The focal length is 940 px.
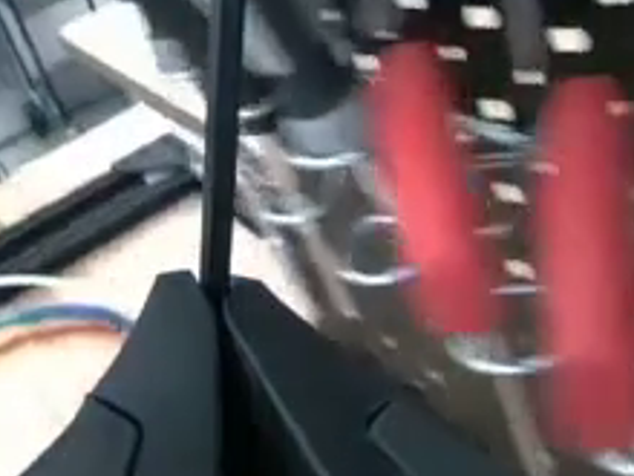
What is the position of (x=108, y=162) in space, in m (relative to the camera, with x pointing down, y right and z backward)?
(-0.066, -0.184, -0.808)

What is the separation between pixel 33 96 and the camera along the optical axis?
2737 mm

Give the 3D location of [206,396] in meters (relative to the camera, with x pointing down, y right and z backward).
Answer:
(0.013, -0.009, -0.075)

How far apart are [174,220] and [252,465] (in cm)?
63.7

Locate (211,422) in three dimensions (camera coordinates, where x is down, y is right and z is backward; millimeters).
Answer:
(14, -8, -72)

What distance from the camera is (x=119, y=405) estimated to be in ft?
0.238

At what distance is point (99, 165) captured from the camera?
31.89 inches

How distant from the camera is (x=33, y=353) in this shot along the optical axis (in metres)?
0.628

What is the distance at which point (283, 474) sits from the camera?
0.254ft

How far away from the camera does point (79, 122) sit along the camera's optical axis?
2728 mm

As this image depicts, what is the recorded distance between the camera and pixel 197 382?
3.07 inches

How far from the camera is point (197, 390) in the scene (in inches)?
3.00

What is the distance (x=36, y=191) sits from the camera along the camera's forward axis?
0.798m
